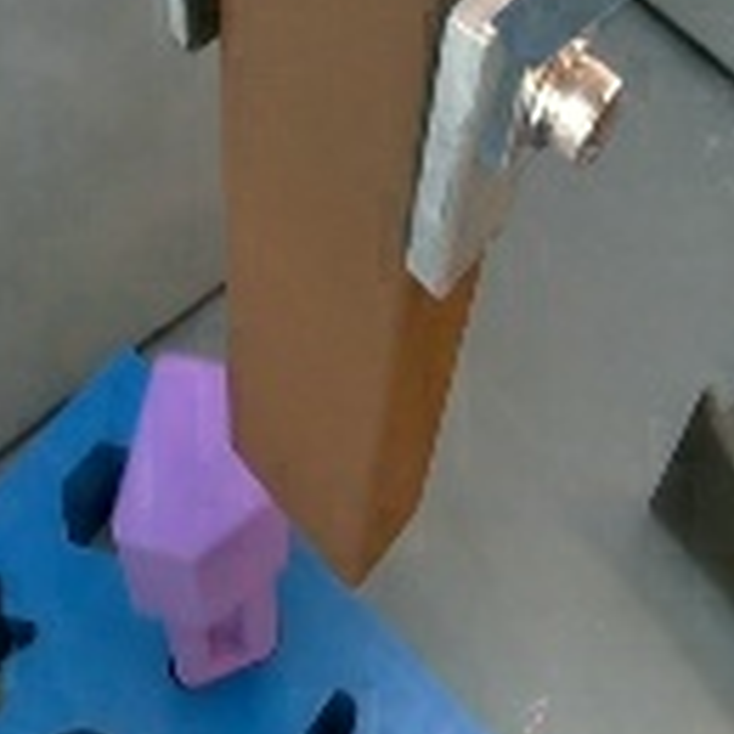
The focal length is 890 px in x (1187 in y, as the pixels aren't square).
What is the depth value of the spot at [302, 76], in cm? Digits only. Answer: 14.5
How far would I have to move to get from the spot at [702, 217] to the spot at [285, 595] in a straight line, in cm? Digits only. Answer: 32.0
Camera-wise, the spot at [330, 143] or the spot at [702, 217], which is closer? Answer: spot at [330, 143]
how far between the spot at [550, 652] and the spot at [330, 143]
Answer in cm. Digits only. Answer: 30.8
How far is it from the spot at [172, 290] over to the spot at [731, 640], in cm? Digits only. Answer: 30.1
